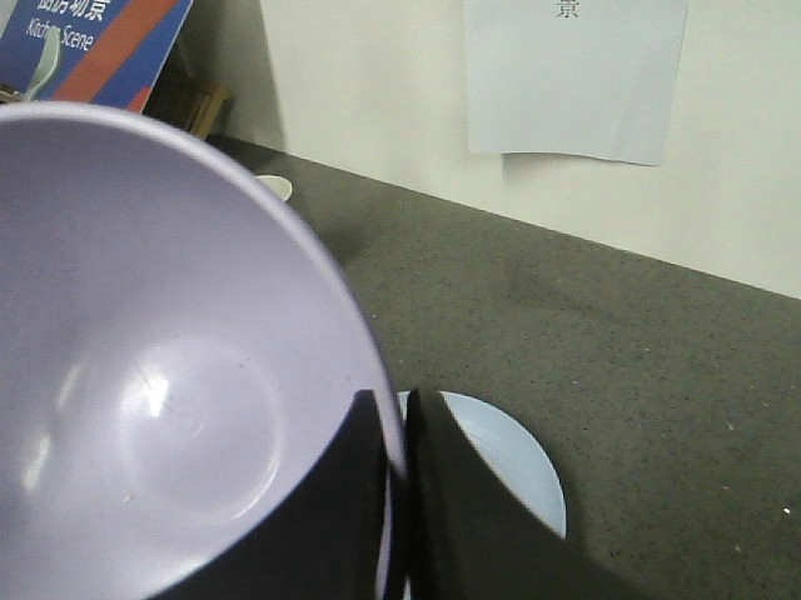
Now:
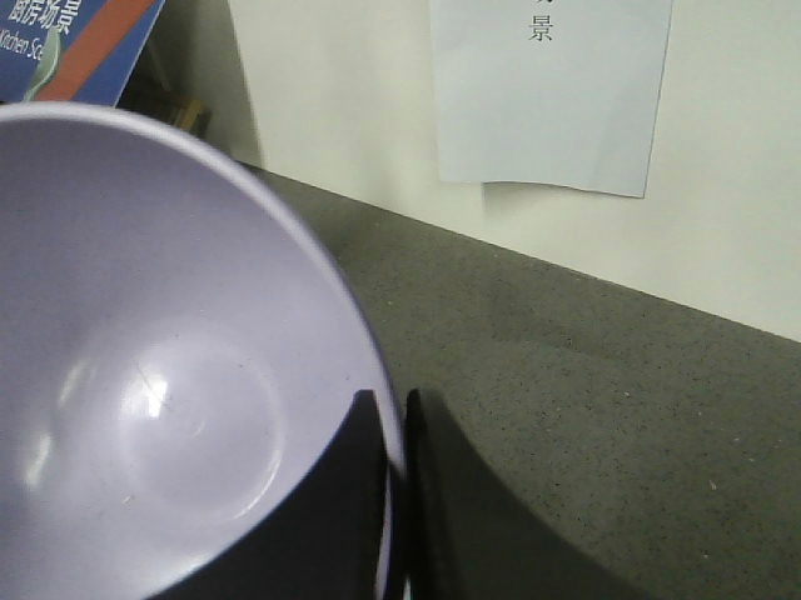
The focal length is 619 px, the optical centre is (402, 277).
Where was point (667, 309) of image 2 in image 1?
[682, 274]
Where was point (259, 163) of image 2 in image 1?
[281, 146]
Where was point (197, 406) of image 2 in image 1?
moved
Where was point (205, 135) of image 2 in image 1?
[228, 121]
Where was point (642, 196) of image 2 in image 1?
[660, 165]
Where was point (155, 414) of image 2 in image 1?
moved
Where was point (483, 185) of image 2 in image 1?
[504, 157]
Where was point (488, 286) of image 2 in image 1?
[511, 257]
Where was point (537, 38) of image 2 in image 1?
[564, 15]
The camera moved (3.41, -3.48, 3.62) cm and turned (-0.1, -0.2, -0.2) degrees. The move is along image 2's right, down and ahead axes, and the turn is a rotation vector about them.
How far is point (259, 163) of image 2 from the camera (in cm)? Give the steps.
Same point in image 1: (281, 146)
Lens distortion: small
With the camera's turn undone = (281, 146) rotated by (0.1, 0.2, 0.2) degrees = (284, 145)
Disparity in x = 284 - 259 = 25 px
Pixels from centre = 284 - 402 = -118 px
Depth = (focal length * move right - pixels from centre * move ahead) / disparity = (619 * 3.41 - (-118) * 3.62) / 25 = (2110.79 - (-427.16)) / 25 = 2537.95 / 25 = 101.5 cm
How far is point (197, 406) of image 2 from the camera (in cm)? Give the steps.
Same point in image 1: it moved, so can't triangulate
Depth ≈ 16.0 cm
